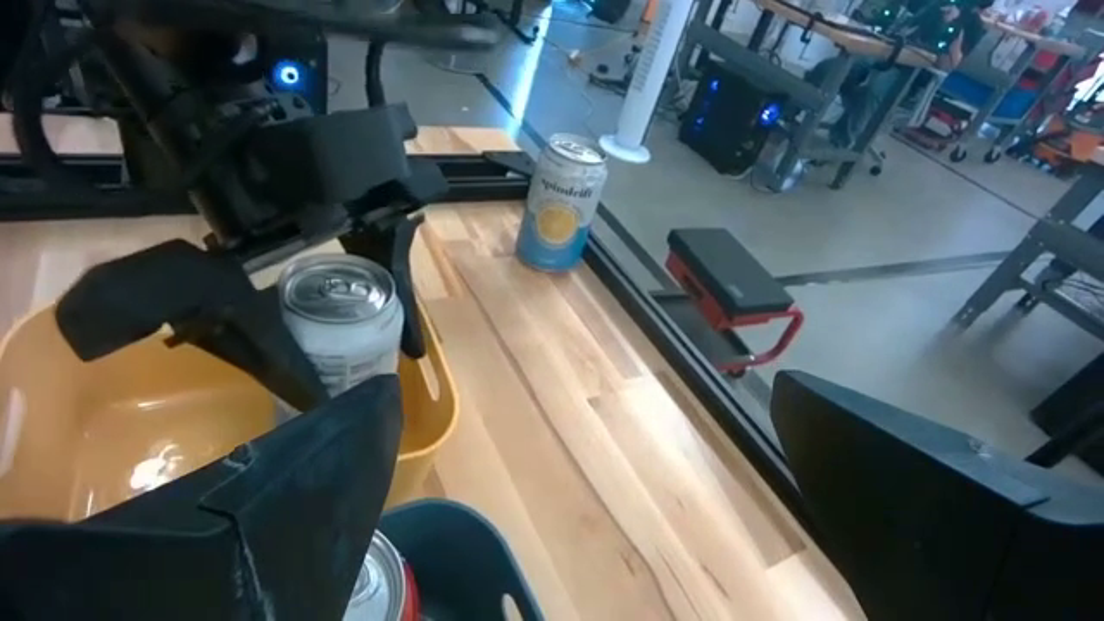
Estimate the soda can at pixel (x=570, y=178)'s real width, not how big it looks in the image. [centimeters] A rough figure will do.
6 centimeters.
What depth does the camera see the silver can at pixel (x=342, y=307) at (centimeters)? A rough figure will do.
27 centimeters.
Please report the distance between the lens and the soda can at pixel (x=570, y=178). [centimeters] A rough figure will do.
49 centimeters.
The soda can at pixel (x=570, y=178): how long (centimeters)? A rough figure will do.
13 centimeters.
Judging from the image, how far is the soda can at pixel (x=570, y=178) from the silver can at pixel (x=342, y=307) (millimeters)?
271 millimeters.
